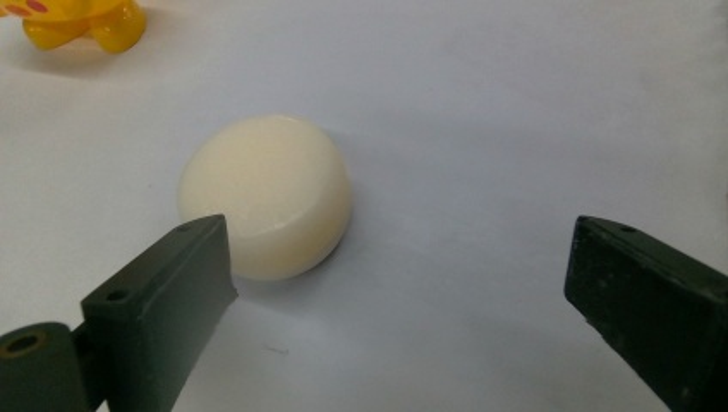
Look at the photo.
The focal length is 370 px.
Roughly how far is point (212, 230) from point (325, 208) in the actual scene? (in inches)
~2.2 inches
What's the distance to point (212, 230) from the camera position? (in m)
It's roughly 0.085 meters from the lens.
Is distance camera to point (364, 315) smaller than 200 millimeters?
yes
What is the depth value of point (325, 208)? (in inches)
Maybe 5.4 inches.
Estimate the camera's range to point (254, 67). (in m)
The depth is 0.226 meters.
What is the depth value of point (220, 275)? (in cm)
9.0 centimeters.
